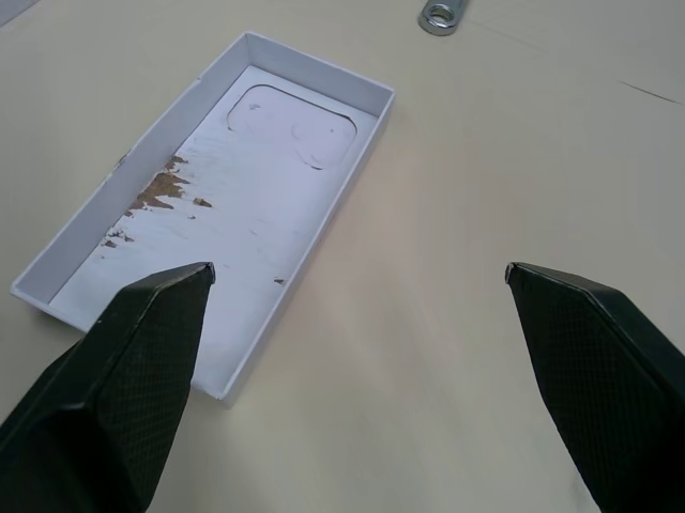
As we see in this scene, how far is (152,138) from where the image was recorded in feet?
0.730

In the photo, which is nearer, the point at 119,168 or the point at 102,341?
the point at 102,341

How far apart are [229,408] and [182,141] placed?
154 mm

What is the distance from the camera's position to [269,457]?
17.0cm

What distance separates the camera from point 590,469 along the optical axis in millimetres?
69

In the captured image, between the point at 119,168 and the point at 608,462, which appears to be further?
the point at 119,168

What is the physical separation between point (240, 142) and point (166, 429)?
0.206 metres

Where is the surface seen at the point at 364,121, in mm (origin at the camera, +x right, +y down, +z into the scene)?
(17, -83, 263)

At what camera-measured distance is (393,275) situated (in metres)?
0.214

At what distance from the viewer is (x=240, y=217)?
0.744 feet

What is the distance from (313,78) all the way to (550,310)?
0.743ft

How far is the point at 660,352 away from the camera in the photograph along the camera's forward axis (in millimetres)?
61

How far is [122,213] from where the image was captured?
0.221 m

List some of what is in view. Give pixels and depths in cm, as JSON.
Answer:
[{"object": "lid", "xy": [213, 208], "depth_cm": 22.9}]

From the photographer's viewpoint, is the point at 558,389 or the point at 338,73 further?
the point at 338,73

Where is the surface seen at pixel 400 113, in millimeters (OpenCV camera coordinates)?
(41, -91, 272)

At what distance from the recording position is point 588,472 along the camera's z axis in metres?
0.070

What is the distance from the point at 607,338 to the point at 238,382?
14.4 cm
